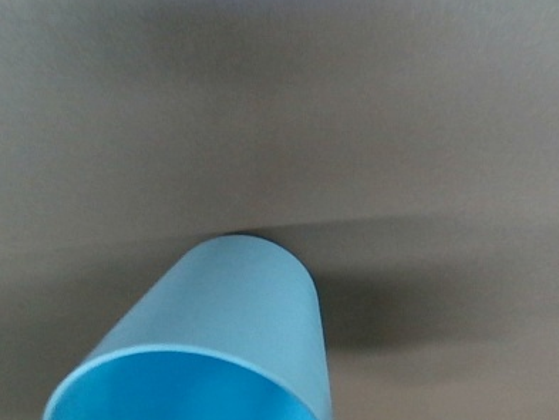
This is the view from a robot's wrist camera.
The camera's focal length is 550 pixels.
distance from the surface at 286,336 to the surface at 534,352? Answer: 4.8 in
How far into the scene is the surface at 450,353, counting from the camera? Answer: 8.4 in
What's the distance between the surface at 450,353 and the surface at 491,204? Answer: 2.6 in
Under 4 in from the camera, the surface at 534,352? Answer: no
Report the depth value at the surface at 286,336. Answer: 5.7 in
